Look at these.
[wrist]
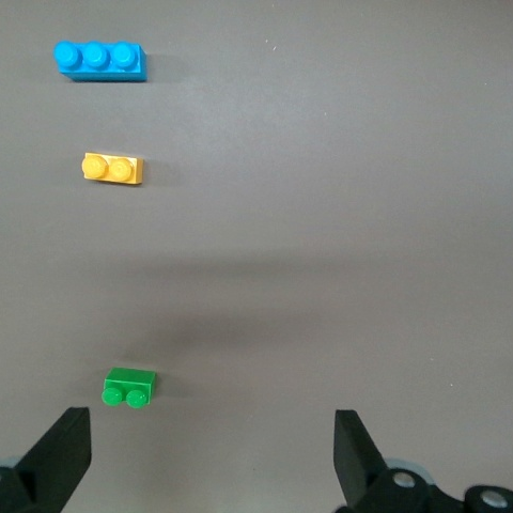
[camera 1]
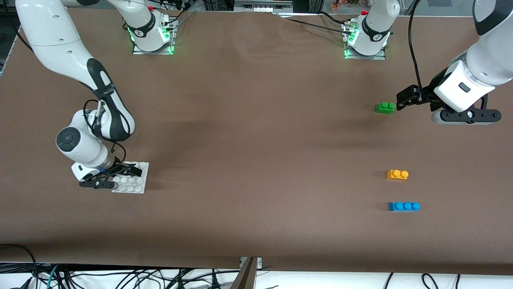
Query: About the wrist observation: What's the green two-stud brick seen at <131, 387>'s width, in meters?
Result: 0.067
